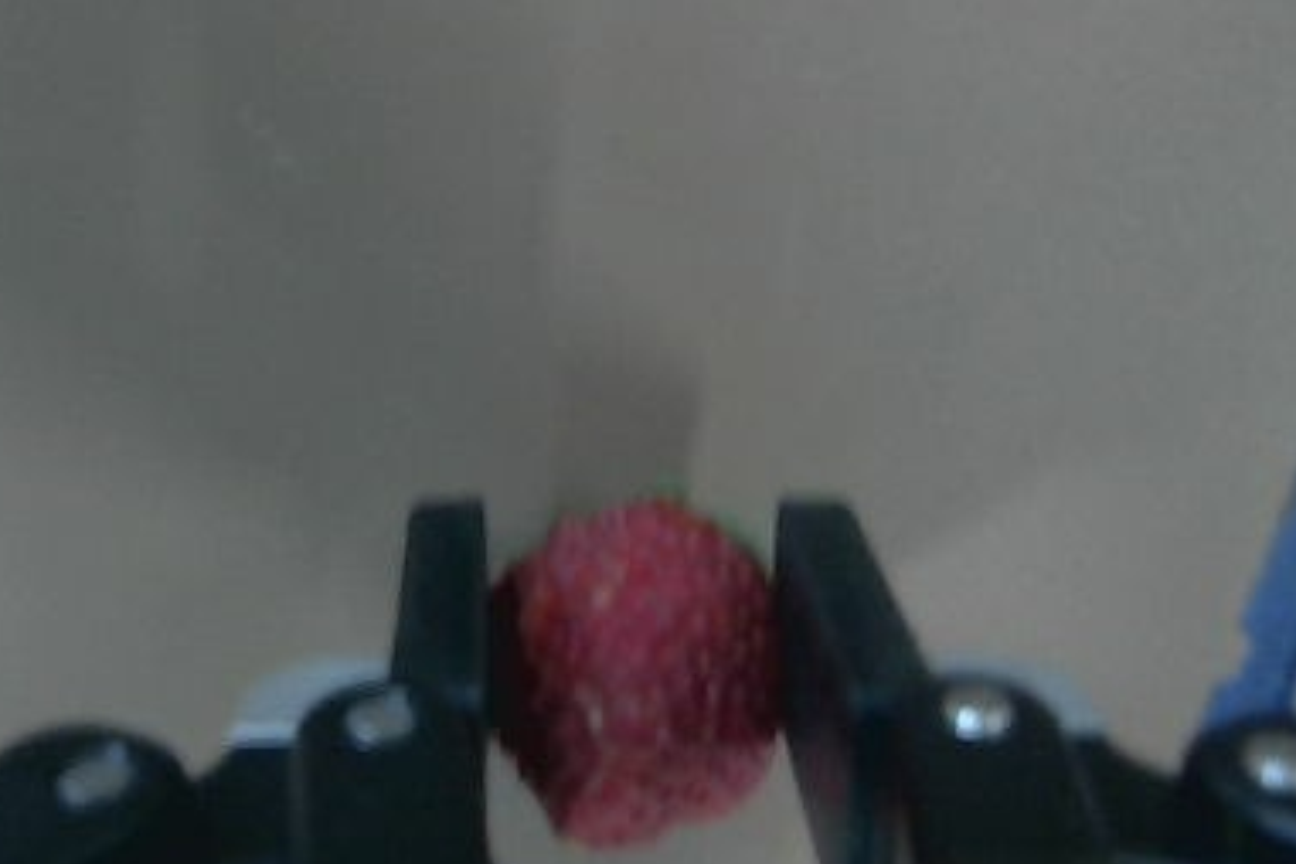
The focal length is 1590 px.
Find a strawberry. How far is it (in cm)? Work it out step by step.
Pixel: (634, 627)
Opposite edges: (630, 506), (643, 842)
Apparent size = sqrt((643 - 630)^2 + (842 - 506)^2) = 336 px
True size: about 3.2 cm
Distance from the camera = focal length * true size / apparent size = 1590 * 3.2 / 336 = 15.1 cm
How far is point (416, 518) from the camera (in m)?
0.153
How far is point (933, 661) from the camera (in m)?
0.169
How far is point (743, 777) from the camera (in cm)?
15.0
